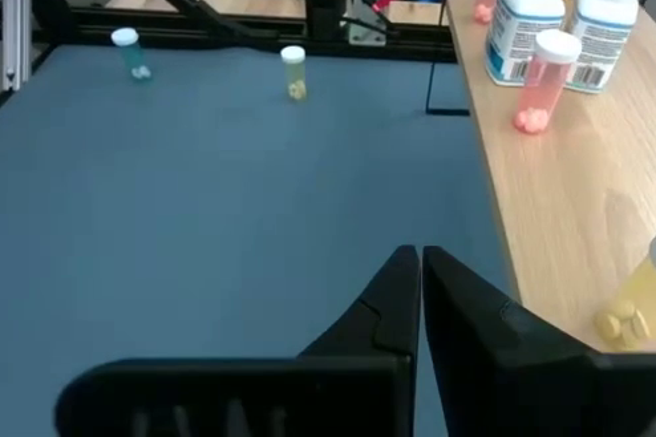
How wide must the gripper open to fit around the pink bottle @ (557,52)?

2.2 cm, roughly.

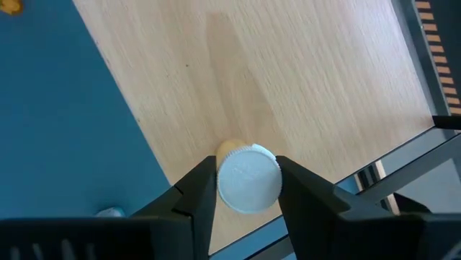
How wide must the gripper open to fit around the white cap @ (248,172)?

2.5 cm, roughly.

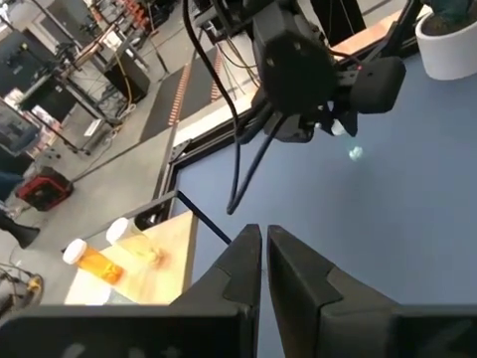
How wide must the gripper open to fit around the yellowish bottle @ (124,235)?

2.5 cm, roughly.

